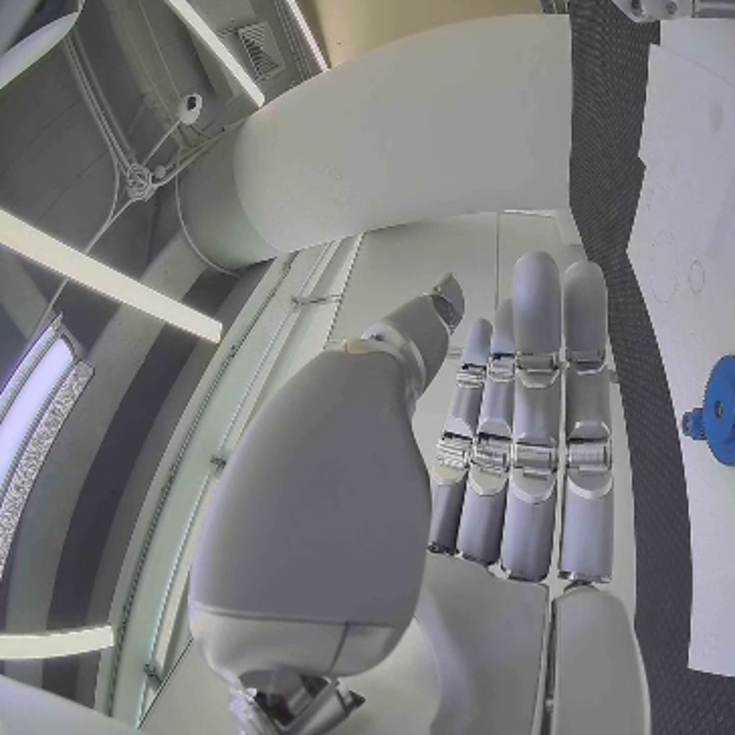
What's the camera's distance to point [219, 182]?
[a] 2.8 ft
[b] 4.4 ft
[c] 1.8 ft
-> [b]
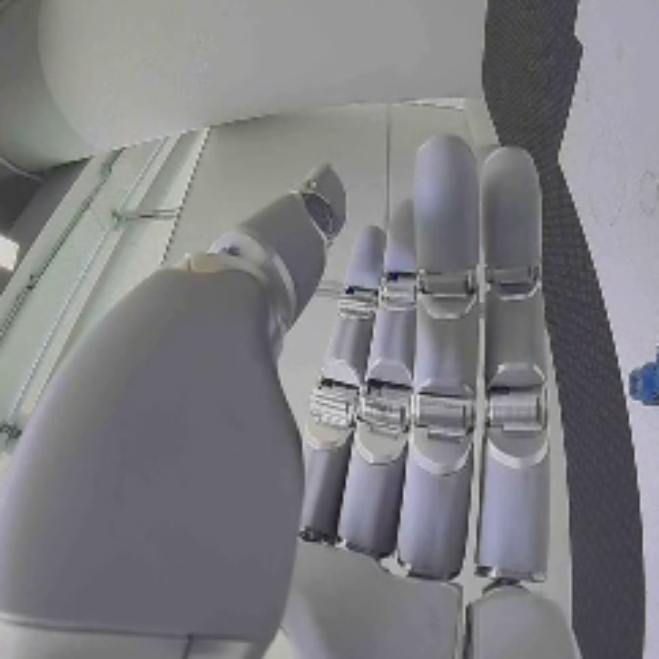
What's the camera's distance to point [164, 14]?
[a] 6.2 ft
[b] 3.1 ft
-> [b]
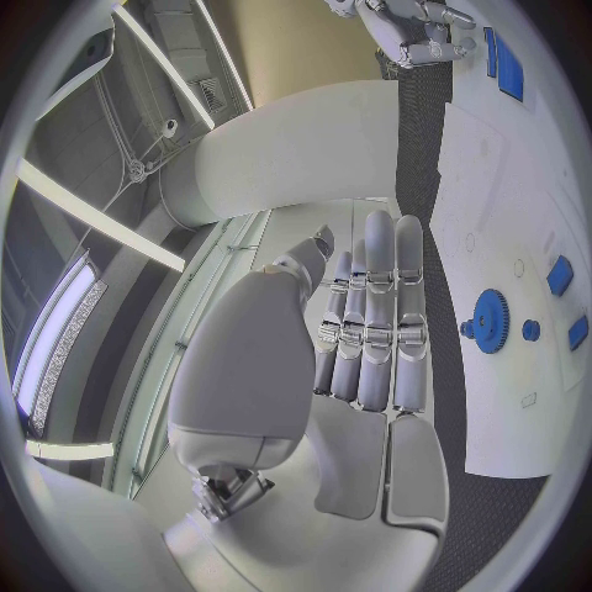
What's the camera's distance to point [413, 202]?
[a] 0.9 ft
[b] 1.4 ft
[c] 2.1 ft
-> [b]
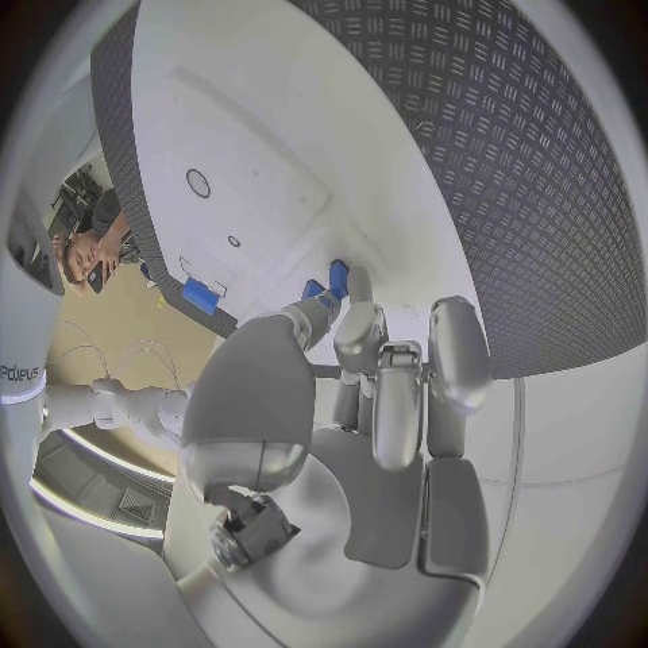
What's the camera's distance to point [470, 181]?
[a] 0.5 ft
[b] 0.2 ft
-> [b]
